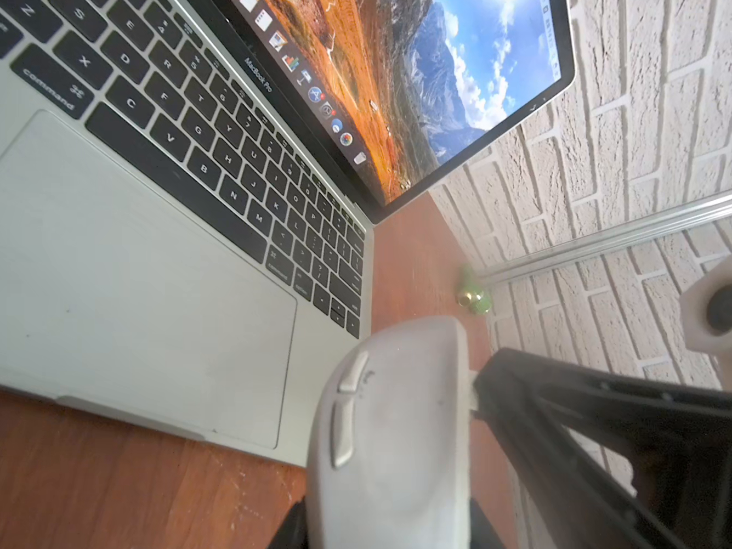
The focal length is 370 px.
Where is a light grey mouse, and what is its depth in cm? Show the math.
Position in the image: (397, 448)
Endpoints: (307, 468), (469, 469)
Apparent span = √((469 - 307)² + (469 - 468)²) = 162 px
True span ≈ 3.3 cm
Distance = focal length · true span / apparent span = 370 · 3.3 / 162 = 7.5 cm
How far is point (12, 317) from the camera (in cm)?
11.5
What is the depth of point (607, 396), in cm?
11.7
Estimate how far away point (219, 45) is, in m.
0.232
